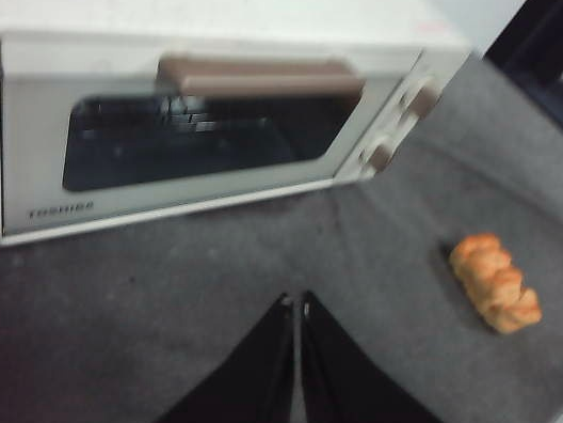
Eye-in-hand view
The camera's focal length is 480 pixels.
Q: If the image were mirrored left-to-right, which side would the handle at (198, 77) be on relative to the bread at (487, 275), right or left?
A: right
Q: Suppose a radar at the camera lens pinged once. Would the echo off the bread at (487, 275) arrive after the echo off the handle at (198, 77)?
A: yes
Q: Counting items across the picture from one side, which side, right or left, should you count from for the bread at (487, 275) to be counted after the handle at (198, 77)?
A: left
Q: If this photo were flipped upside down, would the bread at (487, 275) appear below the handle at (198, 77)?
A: no
